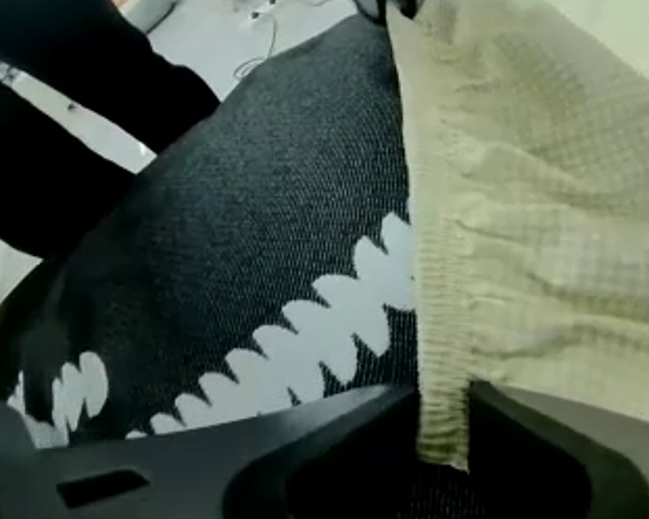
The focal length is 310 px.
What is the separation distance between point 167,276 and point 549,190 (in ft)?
0.615

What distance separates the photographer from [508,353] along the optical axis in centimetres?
9.8

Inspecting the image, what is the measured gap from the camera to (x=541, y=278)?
9.8cm

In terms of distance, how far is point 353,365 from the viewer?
11.5 cm

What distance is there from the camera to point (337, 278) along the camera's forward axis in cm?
13.3

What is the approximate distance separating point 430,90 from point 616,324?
13.9 cm

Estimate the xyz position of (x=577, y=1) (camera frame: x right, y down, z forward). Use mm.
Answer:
(176, -205, 143)

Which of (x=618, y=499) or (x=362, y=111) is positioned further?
(x=362, y=111)

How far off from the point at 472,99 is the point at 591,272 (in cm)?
10.1

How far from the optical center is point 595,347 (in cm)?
8.5

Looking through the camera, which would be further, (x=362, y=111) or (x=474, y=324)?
(x=362, y=111)

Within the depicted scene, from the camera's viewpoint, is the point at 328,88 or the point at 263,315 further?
the point at 328,88

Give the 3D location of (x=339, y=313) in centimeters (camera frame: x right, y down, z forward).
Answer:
(0.5, 2.1, 12.6)

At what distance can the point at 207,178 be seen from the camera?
0.198 m

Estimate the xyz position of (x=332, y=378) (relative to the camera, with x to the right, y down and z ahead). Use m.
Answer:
(0.002, 0.043, 0.116)

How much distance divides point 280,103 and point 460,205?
15.3 cm

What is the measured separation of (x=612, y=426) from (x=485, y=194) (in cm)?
9.6

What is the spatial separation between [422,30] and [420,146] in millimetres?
99

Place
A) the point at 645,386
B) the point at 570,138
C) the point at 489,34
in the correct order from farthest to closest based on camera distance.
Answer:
the point at 489,34 > the point at 570,138 > the point at 645,386

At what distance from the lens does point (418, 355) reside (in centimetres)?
11.1

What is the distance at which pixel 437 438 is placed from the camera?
0.101 meters

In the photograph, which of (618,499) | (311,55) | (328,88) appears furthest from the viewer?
(311,55)

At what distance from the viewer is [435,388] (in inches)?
4.11
